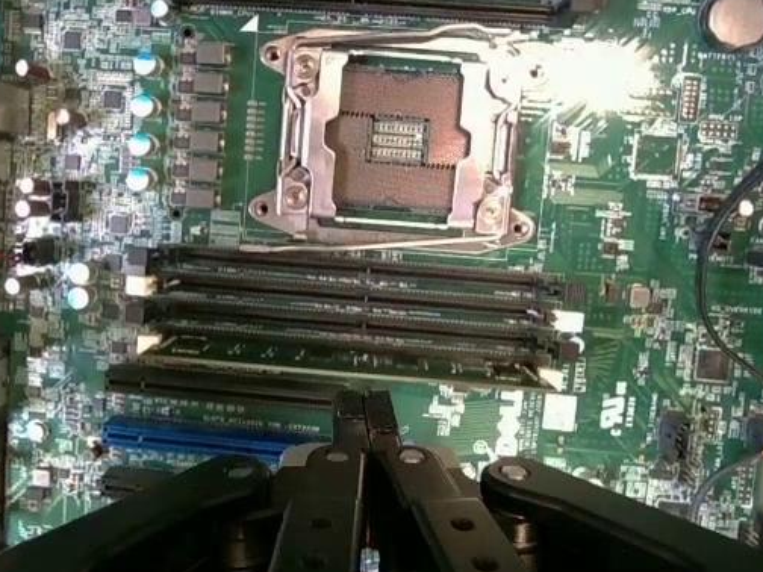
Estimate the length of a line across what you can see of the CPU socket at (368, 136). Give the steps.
True size ≈ 8.2 cm
Endpoints: (282, 136), (516, 136)
Apparent size = 516 - 282 = 234 px
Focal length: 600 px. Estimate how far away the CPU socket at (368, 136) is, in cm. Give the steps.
Distance = focal length × true size / apparent size = 600 × 8.2 / 234 = 21.0 cm
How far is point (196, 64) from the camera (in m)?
0.216
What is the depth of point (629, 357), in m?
0.214
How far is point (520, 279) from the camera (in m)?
0.211
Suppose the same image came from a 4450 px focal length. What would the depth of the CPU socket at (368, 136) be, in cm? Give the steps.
Distance = focal length × true size / apparent size = 4450 × 8.2 / 234 = 155.9 cm
